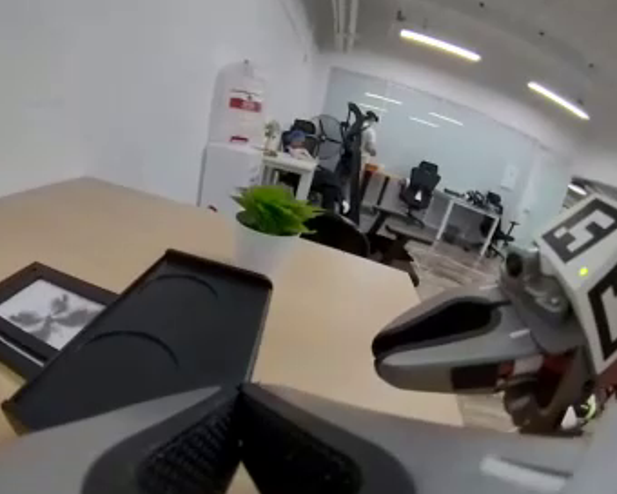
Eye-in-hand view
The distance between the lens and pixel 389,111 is 4.24 m.
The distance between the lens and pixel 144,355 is 0.17 m.
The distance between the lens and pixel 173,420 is 0.06 m.
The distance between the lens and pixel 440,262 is 3.38 m.
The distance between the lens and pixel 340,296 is 0.49 m.
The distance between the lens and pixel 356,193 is 1.42 m.
